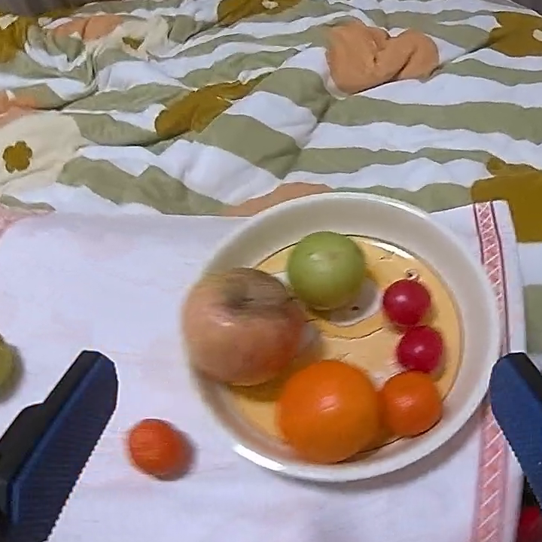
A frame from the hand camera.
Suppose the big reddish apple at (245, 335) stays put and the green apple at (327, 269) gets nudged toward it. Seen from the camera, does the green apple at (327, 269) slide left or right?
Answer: Left
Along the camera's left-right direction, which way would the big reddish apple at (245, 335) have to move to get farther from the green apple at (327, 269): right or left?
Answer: Left
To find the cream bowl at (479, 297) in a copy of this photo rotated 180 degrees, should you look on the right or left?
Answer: Left
